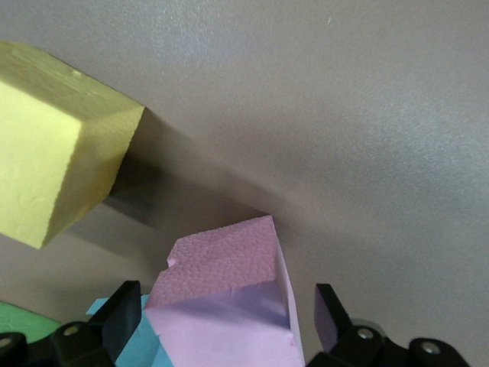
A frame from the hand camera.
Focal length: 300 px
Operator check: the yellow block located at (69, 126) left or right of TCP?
Left for the yellow block located at (69, 126).

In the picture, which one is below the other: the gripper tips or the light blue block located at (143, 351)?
The light blue block located at (143, 351) appears below the gripper tips in the picture.

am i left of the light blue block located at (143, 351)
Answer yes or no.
no

